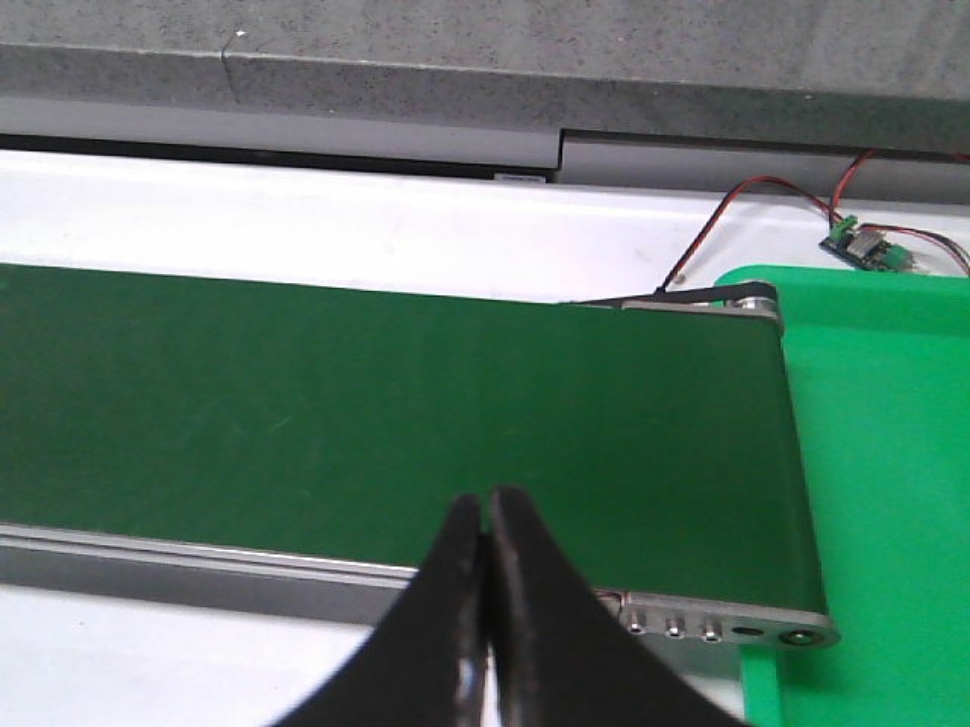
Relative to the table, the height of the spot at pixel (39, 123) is 2.1 centimeters.
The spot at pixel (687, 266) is 0.0 centimeters above the table.
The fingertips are 23.6 centimeters off the table.
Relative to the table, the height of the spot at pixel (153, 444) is 6.5 centimeters.
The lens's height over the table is 34.6 centimeters.
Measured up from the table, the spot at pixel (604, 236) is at 0.0 centimeters.
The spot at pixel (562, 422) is 6.5 centimeters above the table.
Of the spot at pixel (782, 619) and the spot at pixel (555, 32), the spot at pixel (782, 619) is lower.
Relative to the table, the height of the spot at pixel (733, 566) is 6.7 centimeters.
